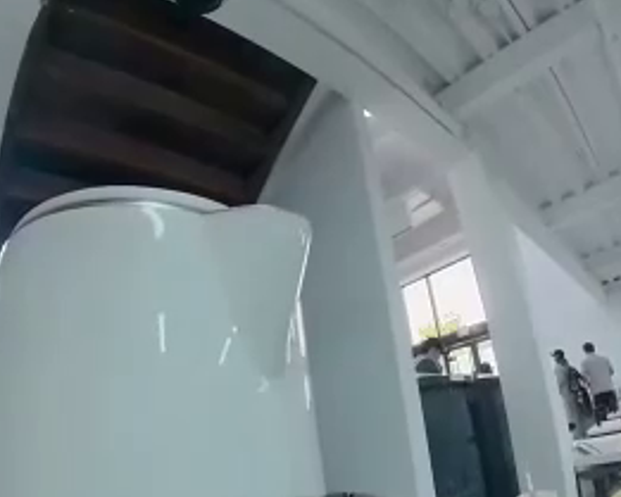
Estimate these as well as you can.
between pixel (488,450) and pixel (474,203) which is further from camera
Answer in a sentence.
The more distant is pixel (474,203).
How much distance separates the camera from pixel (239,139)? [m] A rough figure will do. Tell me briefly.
Estimated at 1.9 m.
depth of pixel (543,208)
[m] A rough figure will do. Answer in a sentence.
Pixel (543,208) sits about 3.5 m away.
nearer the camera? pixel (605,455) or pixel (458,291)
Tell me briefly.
Closer: pixel (605,455)
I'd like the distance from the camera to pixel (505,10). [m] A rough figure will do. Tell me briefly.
Depth: 1.7 m.
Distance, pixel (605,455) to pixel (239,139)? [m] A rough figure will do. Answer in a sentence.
It's about 2.7 m.
